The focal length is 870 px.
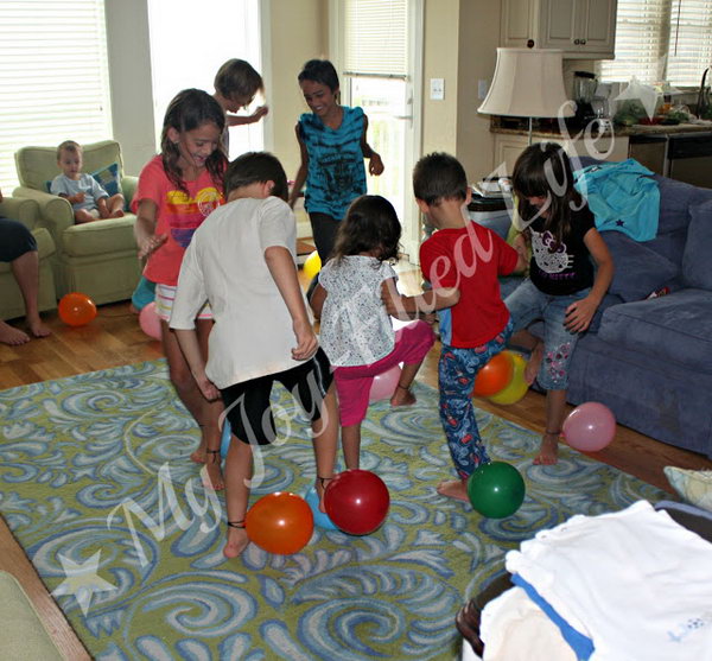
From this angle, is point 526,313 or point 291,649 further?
point 526,313

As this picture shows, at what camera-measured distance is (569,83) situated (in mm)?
6312

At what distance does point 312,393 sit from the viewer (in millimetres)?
2635

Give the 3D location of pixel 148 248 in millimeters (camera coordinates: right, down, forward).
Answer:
(-663, -262, 2797)

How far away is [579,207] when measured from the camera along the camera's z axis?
9.86ft

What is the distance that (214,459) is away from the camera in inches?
126

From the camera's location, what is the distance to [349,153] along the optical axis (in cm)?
415

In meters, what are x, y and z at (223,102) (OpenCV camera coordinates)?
(-0.58, -0.99, 3.79)

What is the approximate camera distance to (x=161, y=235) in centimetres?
288

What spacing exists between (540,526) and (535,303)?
85 centimetres

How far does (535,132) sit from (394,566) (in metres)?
3.87

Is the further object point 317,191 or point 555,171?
point 317,191

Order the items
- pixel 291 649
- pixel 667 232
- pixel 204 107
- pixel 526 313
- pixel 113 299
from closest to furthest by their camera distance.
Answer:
1. pixel 291 649
2. pixel 204 107
3. pixel 526 313
4. pixel 667 232
5. pixel 113 299

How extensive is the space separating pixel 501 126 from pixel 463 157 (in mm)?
337

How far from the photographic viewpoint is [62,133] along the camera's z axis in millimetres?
6090

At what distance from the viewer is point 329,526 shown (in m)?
2.82

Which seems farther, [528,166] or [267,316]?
[528,166]

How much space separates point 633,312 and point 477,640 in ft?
8.13

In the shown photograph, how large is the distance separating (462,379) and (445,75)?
3628mm

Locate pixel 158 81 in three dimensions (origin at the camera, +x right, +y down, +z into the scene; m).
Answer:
(-1.44, -1.81, 6.35)

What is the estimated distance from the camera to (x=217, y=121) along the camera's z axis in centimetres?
279

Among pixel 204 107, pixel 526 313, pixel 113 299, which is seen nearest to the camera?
pixel 204 107

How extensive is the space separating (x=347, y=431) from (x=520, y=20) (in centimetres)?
389
